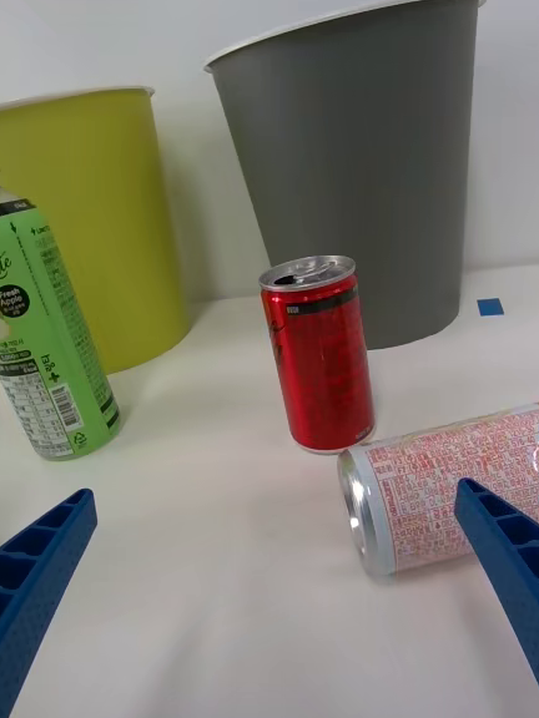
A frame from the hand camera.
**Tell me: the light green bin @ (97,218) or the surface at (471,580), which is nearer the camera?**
the surface at (471,580)

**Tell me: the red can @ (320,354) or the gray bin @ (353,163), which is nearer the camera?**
the red can

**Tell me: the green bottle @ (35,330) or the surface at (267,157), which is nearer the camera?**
the green bottle @ (35,330)

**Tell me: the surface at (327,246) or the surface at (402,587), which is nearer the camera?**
the surface at (402,587)

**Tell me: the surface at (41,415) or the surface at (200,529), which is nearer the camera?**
the surface at (200,529)

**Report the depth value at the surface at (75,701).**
18.4 centimeters

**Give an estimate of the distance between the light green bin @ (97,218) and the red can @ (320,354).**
24.2 centimeters

